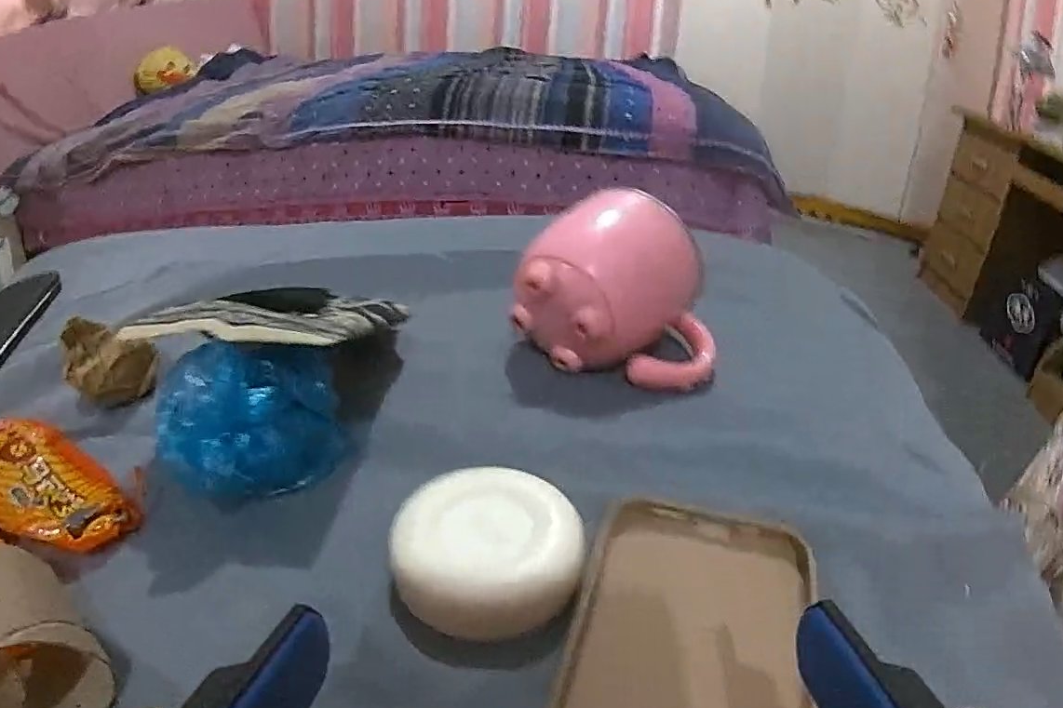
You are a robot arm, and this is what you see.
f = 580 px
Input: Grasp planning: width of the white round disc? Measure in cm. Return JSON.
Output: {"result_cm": 5.7}
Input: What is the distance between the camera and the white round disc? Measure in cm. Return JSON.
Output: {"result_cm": 16.5}
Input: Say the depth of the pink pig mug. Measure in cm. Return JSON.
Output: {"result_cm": 23.7}
